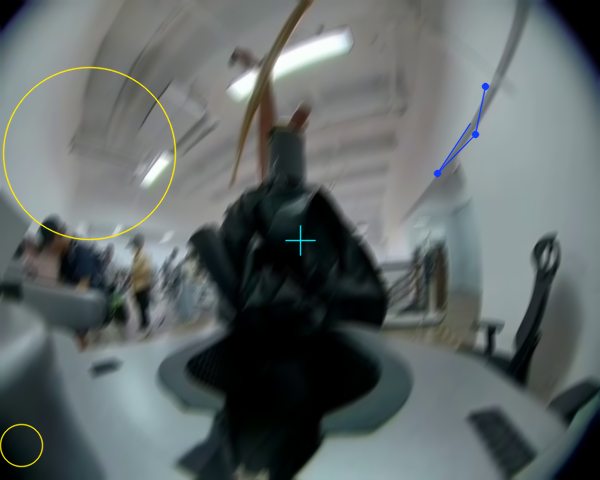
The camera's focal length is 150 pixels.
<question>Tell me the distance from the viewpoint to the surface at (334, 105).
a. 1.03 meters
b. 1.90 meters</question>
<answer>b</answer>
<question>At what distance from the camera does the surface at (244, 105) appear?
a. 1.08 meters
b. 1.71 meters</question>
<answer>b</answer>
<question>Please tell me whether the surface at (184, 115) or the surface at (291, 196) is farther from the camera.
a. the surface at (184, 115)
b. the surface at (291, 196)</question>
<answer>a</answer>
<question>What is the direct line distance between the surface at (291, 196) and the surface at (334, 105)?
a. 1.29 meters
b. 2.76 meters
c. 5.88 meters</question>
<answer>b</answer>
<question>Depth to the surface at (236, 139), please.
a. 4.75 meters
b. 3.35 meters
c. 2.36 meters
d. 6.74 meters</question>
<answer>c</answer>
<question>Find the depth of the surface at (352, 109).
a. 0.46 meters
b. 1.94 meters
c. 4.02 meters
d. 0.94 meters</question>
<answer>b</answer>
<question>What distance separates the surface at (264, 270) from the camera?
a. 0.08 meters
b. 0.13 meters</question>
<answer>a</answer>
